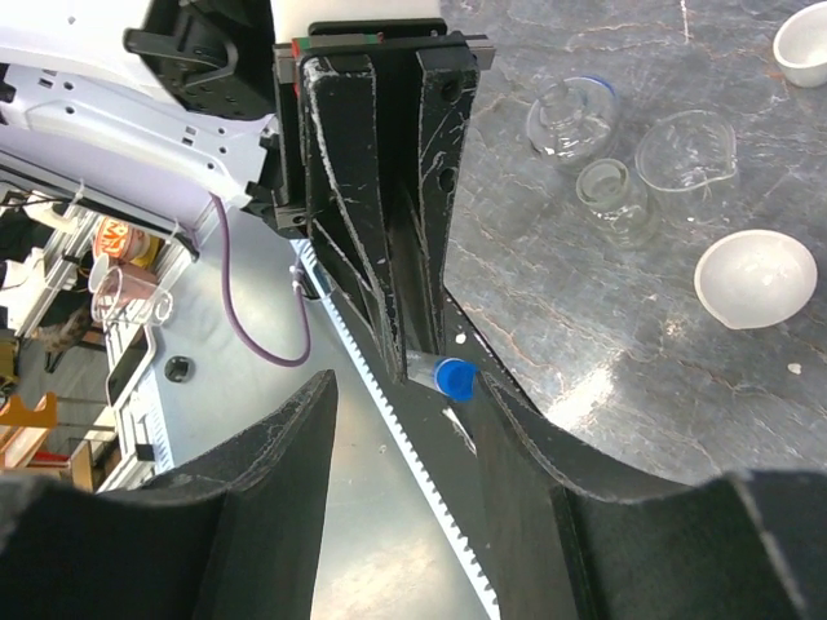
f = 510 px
(1) How far left or right should I steer the arm to line up with the small white round dish located at [756, 277]? Give it in millimetres.
Solution: 229 millimeters to the right
(2) how much further forward from fingertips to the small white round dish located at [756, 277]
Give it in millimetres.
Solution: 147 millimeters
(3) teleop check: sideways distance from claw to the blue cap? Give it in millimetres.
Solution: 16 millimeters to the right
(4) How far away from the viewer does the blue cap sit? Give it in millimetres.
Solution: 165 millimeters
